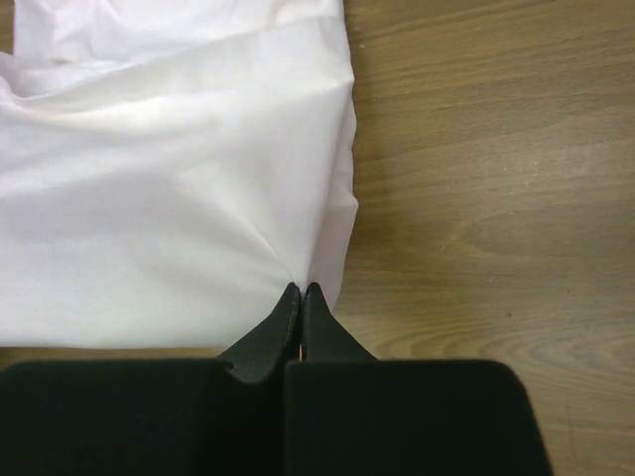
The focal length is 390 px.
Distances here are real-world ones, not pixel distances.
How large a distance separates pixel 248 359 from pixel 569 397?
21.6cm

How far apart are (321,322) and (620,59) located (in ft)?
0.704

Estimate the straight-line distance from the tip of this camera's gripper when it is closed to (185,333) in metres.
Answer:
0.075

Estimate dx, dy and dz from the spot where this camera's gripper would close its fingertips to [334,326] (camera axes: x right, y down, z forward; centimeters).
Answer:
(1.0, 0.3, -4.8)

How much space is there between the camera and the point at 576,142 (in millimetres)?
207

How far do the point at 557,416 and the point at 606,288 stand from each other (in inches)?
3.05

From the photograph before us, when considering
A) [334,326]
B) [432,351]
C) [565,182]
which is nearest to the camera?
[334,326]

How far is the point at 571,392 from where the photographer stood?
0.707 feet

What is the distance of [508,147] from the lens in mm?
217

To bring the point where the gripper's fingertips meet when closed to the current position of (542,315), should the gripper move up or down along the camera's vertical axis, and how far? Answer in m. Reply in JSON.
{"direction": "down", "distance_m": 0.023}

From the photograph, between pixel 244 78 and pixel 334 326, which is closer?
pixel 334 326

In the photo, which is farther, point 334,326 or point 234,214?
point 234,214

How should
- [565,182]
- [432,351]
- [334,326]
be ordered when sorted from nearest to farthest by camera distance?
1. [334,326]
2. [565,182]
3. [432,351]

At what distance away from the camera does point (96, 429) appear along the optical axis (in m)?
0.031

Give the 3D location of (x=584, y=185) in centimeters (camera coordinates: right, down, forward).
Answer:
(14.2, -2.9, 20.7)

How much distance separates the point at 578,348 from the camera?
0.699 ft

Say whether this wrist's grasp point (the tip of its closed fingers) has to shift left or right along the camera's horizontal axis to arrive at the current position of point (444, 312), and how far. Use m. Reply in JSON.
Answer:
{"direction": "right", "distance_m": 0.081}

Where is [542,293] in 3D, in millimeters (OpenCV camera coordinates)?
(124, 30, 217)

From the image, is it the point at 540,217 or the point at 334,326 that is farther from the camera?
the point at 540,217

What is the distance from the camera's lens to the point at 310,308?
0.375 feet

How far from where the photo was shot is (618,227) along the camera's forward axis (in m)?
0.204

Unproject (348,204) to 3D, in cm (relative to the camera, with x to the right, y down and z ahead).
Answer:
(1.7, -2.1, 22.7)

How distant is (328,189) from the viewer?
207mm

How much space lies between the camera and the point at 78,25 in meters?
0.281

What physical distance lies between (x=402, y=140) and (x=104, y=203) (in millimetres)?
183

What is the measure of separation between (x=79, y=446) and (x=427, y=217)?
0.220 m

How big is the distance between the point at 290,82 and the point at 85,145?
0.140 metres
